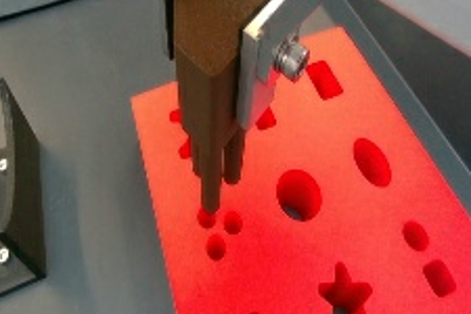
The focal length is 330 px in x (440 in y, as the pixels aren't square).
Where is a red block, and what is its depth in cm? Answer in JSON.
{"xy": [338, 266], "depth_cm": 24.1}
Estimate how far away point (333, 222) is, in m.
0.251
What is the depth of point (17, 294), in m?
0.283
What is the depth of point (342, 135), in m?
0.286
